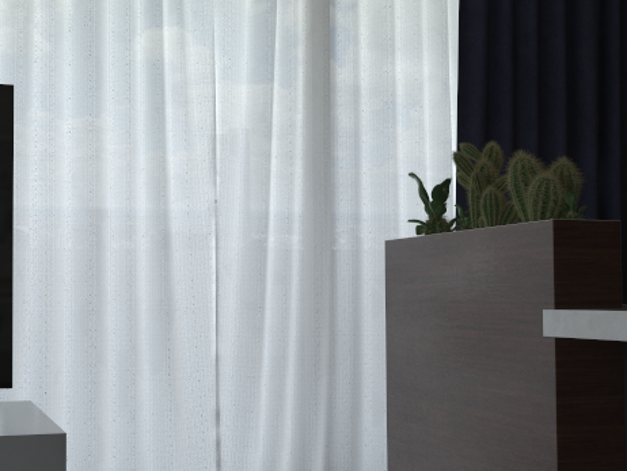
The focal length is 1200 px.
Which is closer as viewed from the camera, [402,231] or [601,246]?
[601,246]

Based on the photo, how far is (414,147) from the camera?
14.9 feet

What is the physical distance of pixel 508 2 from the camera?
460 cm

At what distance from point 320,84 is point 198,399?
1.23 meters

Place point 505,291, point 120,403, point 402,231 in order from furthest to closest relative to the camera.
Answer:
point 402,231 → point 120,403 → point 505,291

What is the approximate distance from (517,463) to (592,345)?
356 mm

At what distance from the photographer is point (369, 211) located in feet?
14.8

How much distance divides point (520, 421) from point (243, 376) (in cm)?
161

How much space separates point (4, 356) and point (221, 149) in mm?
1696

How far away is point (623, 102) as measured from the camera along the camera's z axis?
4784mm

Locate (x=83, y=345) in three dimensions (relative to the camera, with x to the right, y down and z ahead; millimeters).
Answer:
(-788, 376, 4099)

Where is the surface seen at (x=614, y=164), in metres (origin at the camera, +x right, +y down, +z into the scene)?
(1.18, -0.28, 4.71)

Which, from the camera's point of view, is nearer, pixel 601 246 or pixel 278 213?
pixel 601 246

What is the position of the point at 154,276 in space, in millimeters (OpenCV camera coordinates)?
(-559, 143, 4199)

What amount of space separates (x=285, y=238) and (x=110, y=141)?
2.34 feet

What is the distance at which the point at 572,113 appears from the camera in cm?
474

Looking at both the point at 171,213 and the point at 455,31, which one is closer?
the point at 171,213

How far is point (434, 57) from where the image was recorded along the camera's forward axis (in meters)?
4.58

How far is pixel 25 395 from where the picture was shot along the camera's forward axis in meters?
4.07

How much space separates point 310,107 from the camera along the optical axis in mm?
4436

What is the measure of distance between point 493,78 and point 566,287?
6.70 ft

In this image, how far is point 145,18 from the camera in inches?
167

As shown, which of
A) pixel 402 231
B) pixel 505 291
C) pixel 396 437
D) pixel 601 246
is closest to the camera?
pixel 601 246
